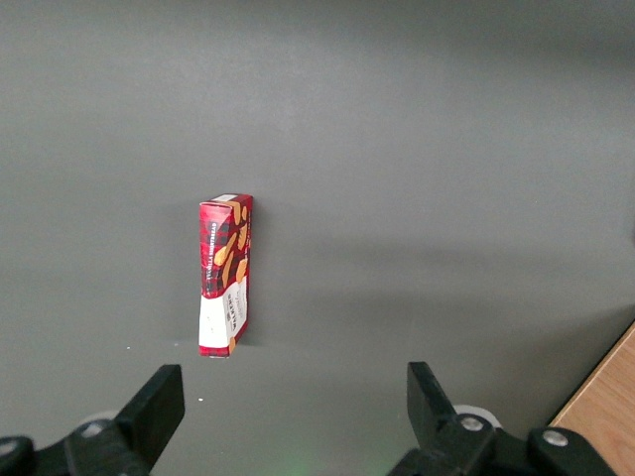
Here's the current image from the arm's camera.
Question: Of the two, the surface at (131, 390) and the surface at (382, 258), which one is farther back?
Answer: the surface at (131, 390)

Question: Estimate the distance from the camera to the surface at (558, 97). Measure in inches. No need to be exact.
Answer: ~19 in

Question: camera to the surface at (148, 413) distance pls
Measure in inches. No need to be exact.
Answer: ~4 in

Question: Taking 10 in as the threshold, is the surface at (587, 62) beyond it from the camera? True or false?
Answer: true

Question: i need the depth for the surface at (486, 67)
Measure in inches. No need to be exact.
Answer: ~19 in

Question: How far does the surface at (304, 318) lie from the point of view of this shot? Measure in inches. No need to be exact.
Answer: ~23 in

